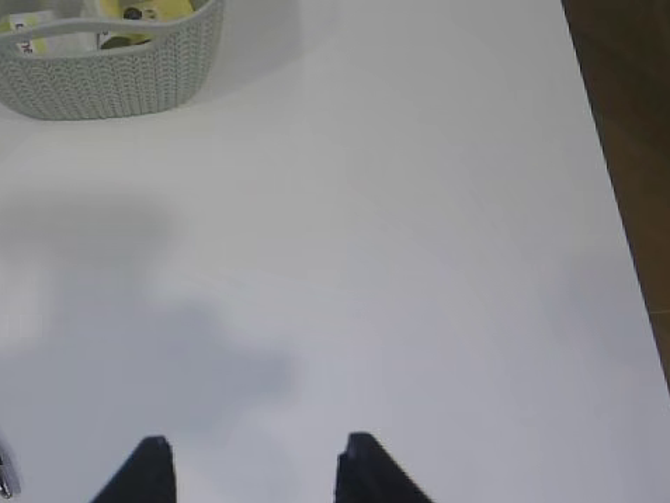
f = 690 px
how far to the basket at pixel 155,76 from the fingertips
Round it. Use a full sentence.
Right now, the basket at pixel 155,76 is 12 in from the gripper tips.

